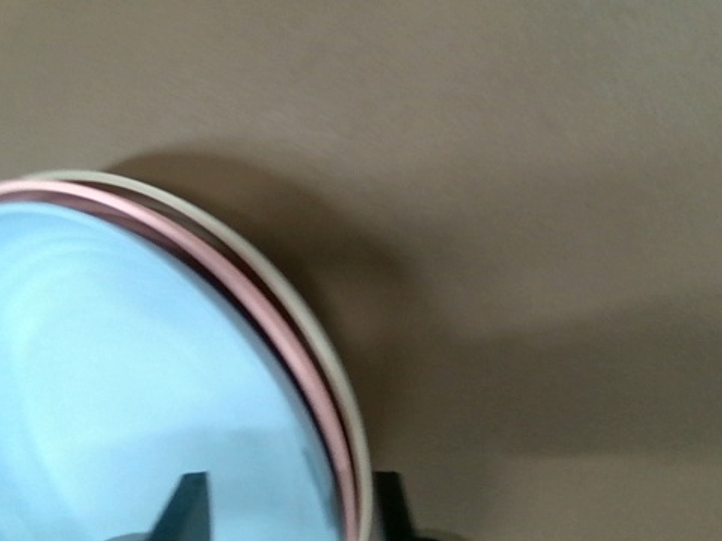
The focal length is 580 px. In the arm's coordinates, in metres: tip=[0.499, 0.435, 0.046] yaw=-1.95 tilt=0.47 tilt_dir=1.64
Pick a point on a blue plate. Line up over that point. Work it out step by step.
Blue plate: at (99, 392)
Where the gripper would land: (313, 472)
Offset right in the image ~ -0.091 m
Offset up in the image ~ 0.006 m
Image right, in the arm's axes = (cos(yaw), sin(yaw)) = (cos(-1.95), sin(-1.95)) = (-0.370, -0.929)
Image up, in the arm's axes = (-sin(yaw), cos(yaw)) = (0.929, -0.370)
Move = offset right * image right + offset up * image up = -0.091 * (-0.370, -0.929) + 0.006 * (0.929, -0.370) = (0.039, 0.082) m
Goal = tip + move = (0.499, 0.435) + (0.039, 0.082) = (0.538, 0.517) m
Length of the move = sqrt(0.039**2 + 0.082**2) = 0.091 m
Lined up before moving (within 0.02 m)? 0.091 >= 0.02, so no
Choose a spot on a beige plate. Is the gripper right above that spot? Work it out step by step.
Beige plate: at (357, 435)
Where the gripper would land: (313, 472)
Offset right in the image ~ 0.014 m
Offset up in the image ~ 0.016 m
Image right, in the arm's axes = (cos(yaw), sin(yaw)) = (cos(-1.95), sin(-1.95)) = (-0.370, -0.929)
Image up, in the arm's axes = (-sin(yaw), cos(yaw)) = (0.929, -0.370)
Move = offset right * image right + offset up * image up = 0.014 * (-0.370, -0.929) + 0.016 * (0.929, -0.370) = (0.010, -0.019) m
Goal = tip + move = (0.499, 0.435) + (0.010, -0.019) = (0.509, 0.416) m
Length of the move = sqrt(0.010**2 + (-0.019)**2) = 0.021 m
Lined up (within 0.02 m)? 0.021 >= 0.02, so no
